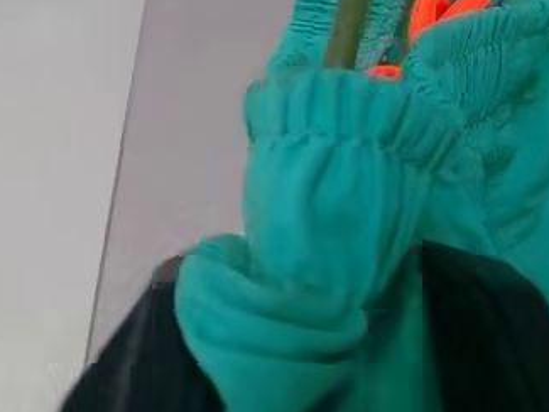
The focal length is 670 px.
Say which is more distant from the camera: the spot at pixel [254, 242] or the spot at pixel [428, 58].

spot at pixel [428, 58]

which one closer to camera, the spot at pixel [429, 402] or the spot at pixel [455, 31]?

spot at pixel [429, 402]

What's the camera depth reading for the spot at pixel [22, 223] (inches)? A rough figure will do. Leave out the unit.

14

